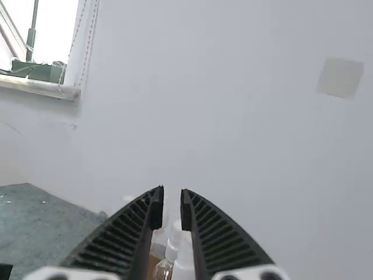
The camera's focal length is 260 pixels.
**Question:** Give me the depth of the white wall at pixel (233, 105).
Options: 50cm | 24cm
**Answer:** 50cm

**Question:** In three-dimensional space, how far apart are the white wall at pixel (233, 105) and the spot at pixel (292, 162)?
Options: 25cm | 9cm | 43cm | 15cm
**Answer:** 15cm

**Question:** Camera-to-spot at pixel (133, 211) range?
Options: 7cm | 11cm
**Answer:** 11cm

**Question:** Estimate the camera's range to the spot at pixel (184, 20).
Options: 55cm | 33cm
**Answer:** 55cm

**Question:** How far away does the spot at pixel (310, 59) sit from the point where this was shot?
Options: 44cm | 72cm | 115cm | 186cm
**Answer:** 44cm

**Question:** How far is the spot at pixel (150, 138) from where the picture was taken?
Options: 29cm | 57cm
**Answer:** 57cm

**Question:** Can you tell how far the spot at pixel (187, 100) is from the camera?
Options: 27cm | 54cm | 106cm | 14cm
**Answer:** 54cm

